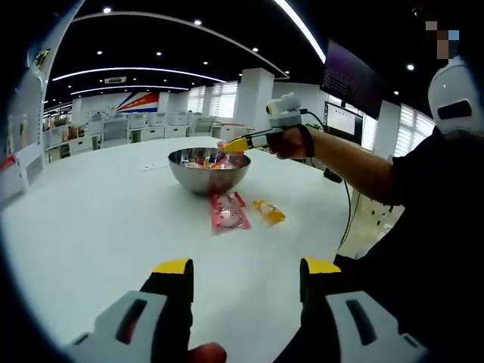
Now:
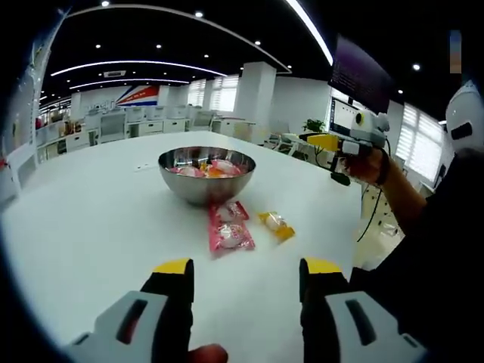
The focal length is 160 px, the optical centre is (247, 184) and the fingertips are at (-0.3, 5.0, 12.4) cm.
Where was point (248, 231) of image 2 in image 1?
[244, 215]
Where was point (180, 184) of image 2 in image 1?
[187, 176]
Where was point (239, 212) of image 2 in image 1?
[237, 201]
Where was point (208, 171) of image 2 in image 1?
[210, 167]
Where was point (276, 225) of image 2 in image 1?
[268, 210]
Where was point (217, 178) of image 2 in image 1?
[218, 169]
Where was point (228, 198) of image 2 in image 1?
[227, 188]
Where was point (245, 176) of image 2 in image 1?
[242, 169]
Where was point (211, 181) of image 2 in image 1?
[213, 172]
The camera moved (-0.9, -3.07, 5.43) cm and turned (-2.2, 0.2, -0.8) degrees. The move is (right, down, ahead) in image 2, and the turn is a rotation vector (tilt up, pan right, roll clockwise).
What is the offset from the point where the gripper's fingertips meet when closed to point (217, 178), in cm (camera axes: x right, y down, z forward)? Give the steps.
Same point in image 1: (218, 169)
Lens distortion: small
Corrected for the turn = (218, 169) rotated by (2.2, -0.2, 0.8) degrees = (218, 162)
Disparity in y = 162 - 178 = -16 px
Pixels from centre = 162 - 184 = -22 px
Depth = (focal length · move down - pixels from centre · move ahead) / disparity = (160 · (-3.07) - (-22) · 5.43) / (-16) = (-491.2 - (-119.46)) / (-16) = -371.74 / (-16) = 23.2 cm
Right of the camera = (x - centre x) · depth / focal length = (217 - 247) · 23.2 / 160 = -4.3 cm
Down from the camera = (y - centre y) · depth / focal length = (178 - 184) · 23.2 / 160 = -0.9 cm
Offset = (right, down, depth) - fingertips = (-4.3, -0.9, 23.2) - (-0.3, 5.0, 12.4) = (-4.0, -5.9, 10.8) cm
Would the fingertips close on that exact spot? no
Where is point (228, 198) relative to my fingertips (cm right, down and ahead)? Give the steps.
Same point in image 1: (227, 188)
Lens distortion: small
Corrected for the turn = (227, 188) rotated by (2.2, -0.2, 0.8) degrees = (226, 182)
Disparity in y = 182 - 198 = -16 px
Pixels from centre = 182 - 184 = -2 px
Depth = (focal length · move down - pixels from centre · move ahead) / disparity = (160 · (-3.07) - (-2) · 5.43) / (-16) = (-491.2 - (-10.86)) / (-16) = -480.34 / (-16) = 30.0 cm
Right of the camera = (x - centre x) · depth / focal length = (228 - 247) · 30.0 / 160 = -3.6 cm
Down from the camera = (y - centre y) · depth / focal length = (198 - 184) · 30.0 / 160 = 2.6 cm
Offset = (right, down, depth) - fingertips = (-3.6, 2.6, 30.0) - (-0.3, 5.0, 12.4) = (-3.3, -2.4, 17.6) cm
Would the fingertips close on that exact spot? no
